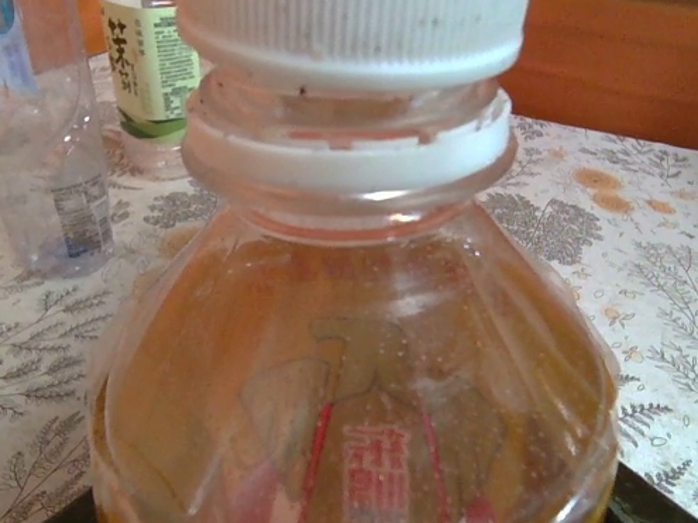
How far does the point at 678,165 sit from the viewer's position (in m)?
0.490

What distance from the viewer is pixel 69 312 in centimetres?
27.6

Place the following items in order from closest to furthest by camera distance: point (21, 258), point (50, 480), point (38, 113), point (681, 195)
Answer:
point (50, 480) → point (38, 113) → point (21, 258) → point (681, 195)

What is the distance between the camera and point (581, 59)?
561 mm

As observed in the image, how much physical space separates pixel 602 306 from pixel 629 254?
7.0 centimetres

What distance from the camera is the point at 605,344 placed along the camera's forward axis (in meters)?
0.283

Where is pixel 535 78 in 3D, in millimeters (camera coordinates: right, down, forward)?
(200, -197, 583)

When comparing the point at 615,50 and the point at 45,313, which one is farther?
the point at 615,50

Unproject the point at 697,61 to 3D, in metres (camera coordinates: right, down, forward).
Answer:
(0.344, -0.198, 0.530)

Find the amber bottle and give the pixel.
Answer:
(357, 396)

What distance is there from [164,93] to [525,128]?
34.4 centimetres

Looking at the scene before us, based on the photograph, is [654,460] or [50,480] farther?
[654,460]

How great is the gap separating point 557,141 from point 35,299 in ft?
1.473

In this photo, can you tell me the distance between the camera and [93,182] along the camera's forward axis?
0.913 feet

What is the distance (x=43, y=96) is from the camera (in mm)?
246

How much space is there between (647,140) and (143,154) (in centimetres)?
51.0

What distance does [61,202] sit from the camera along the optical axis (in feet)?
0.888

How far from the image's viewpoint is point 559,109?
1.945 ft
